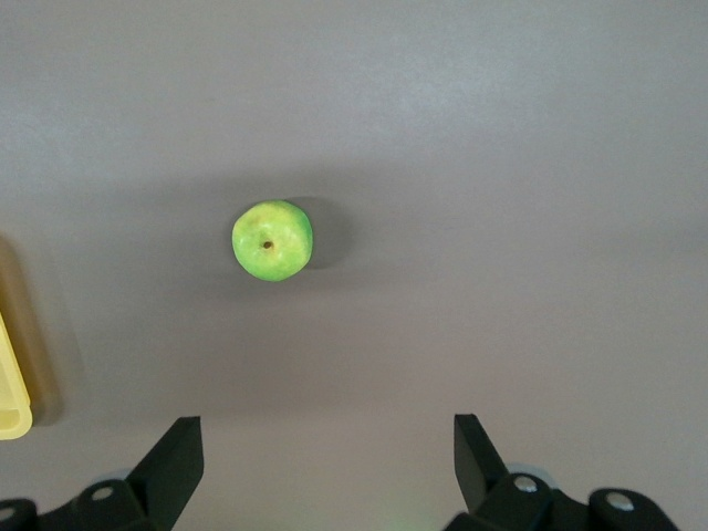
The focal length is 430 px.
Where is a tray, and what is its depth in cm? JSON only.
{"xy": [12, 387], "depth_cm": 50.2}
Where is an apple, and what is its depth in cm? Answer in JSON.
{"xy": [273, 239], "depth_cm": 41.0}
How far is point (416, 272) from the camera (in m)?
0.488
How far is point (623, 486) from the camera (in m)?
0.577
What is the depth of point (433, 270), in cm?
48.6
